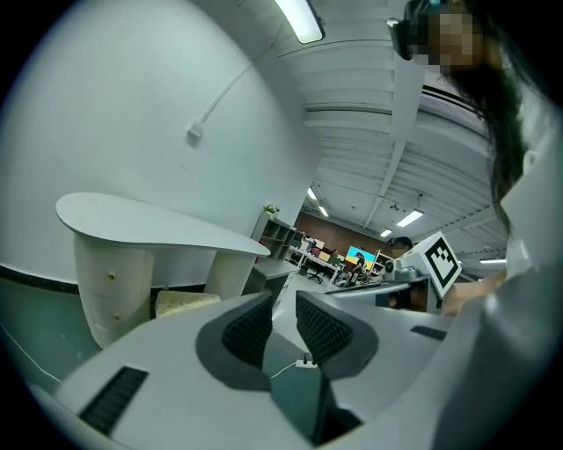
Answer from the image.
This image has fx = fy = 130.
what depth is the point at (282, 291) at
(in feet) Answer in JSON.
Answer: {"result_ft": 6.2}
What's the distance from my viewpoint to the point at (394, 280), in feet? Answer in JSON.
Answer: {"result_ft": 0.5}
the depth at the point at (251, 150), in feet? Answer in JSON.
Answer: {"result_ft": 3.8}
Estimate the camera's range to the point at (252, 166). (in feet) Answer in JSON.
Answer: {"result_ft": 4.0}
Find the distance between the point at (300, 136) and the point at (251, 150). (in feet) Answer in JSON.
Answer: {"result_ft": 2.9}
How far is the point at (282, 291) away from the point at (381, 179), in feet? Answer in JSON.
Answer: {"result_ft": 8.7}
